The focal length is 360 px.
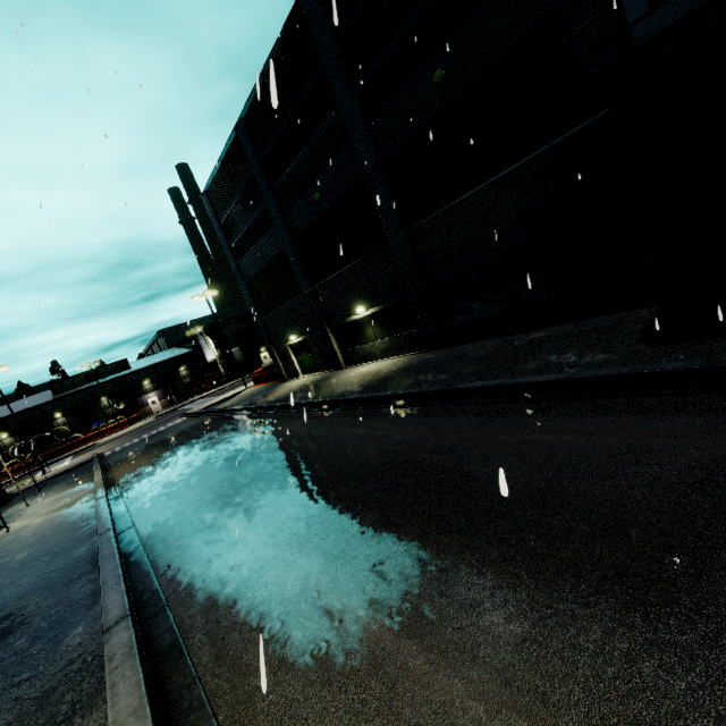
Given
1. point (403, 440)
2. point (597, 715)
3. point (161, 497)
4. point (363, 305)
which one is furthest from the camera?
point (363, 305)

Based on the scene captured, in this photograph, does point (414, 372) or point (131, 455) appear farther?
point (131, 455)

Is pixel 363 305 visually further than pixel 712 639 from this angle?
Yes

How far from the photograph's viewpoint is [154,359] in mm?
66000

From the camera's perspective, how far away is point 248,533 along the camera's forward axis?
6.46 m

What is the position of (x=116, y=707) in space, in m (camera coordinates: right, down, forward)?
(-2.35, 3.28, 3.46)

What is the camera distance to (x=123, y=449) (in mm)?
27562

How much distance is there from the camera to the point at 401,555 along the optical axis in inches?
173

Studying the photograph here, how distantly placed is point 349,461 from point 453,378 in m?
5.04

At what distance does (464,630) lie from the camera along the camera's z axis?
3166mm

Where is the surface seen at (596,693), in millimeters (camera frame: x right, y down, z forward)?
(1535, 2178, 2391)

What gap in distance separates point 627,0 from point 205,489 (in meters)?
15.7

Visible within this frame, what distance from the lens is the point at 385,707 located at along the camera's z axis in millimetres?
2814

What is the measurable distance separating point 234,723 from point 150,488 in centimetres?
1130

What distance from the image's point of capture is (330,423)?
11.5m

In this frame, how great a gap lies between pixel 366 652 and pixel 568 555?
2.11 m

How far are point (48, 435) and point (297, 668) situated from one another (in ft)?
201

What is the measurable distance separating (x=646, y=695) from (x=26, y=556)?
14590 mm

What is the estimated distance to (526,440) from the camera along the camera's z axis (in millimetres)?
5832

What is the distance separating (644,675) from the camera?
2.38 m

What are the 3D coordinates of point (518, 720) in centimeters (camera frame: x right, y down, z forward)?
(104, 238, 241)

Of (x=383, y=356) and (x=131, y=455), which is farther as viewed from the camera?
(x=131, y=455)

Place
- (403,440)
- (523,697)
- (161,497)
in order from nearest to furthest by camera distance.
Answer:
(523,697)
(403,440)
(161,497)
